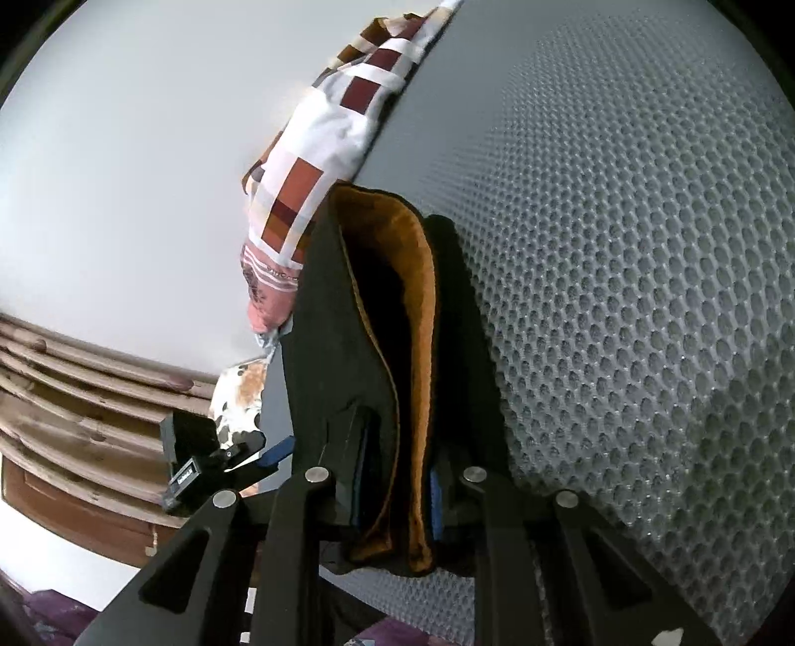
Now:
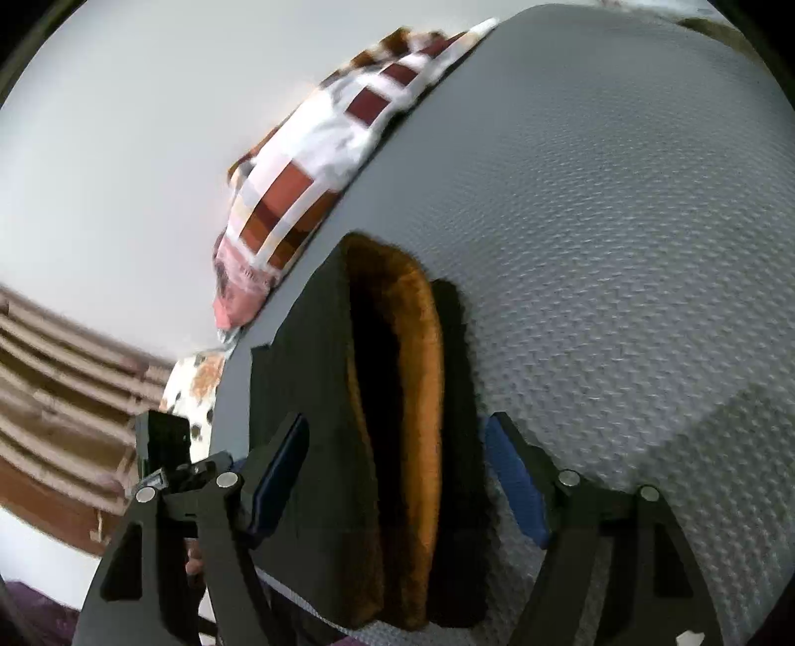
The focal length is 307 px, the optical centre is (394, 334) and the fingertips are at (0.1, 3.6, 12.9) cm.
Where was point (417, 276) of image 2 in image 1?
[409, 212]
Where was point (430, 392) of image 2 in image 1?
[426, 312]
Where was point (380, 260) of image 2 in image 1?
[369, 203]
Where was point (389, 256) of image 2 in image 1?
[377, 198]
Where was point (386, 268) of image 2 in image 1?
[377, 211]
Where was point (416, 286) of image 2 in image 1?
[409, 222]
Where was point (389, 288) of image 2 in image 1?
[383, 231]
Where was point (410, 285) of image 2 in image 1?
[404, 223]
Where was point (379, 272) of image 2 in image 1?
[373, 218]
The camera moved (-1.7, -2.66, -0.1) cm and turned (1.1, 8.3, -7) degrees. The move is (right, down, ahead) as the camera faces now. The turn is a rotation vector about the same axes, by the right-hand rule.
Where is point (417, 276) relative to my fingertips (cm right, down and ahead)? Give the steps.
Same point in image 1: (409, 212)
Lens distortion: too large to triangulate
Estimated depth ≈ 14.6 cm
Right of the camera = (x − centre x) × depth / focal length = (417 − 394) × 14.6 / 307 = 1.1 cm
Down from the camera = (y − centre y) × depth / focal length = (276 − 334) × 14.6 / 307 = -2.8 cm
From the fingertips = (right, down, depth) − fingertips = (1.1, -2.8, 14.6) − (0.1, 3.6, 12.9) = (1.0, -6.4, 1.7) cm
Is that point where the fingertips would close? no
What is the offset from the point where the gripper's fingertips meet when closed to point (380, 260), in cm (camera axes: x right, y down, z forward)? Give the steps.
Same point in image 1: (369, 203)
Lens distortion: too large to triangulate
Estimated depth ≈ 14.7 cm
Right of the camera ≈ -0.7 cm
Down from the camera ≈ -3.7 cm
From the fingertips = (right, down, depth) − fingertips = (-0.7, -3.7, 14.7) − (0.1, 3.6, 12.9) = (-0.8, -7.3, 1.8) cm
Is that point where the fingertips would close? no
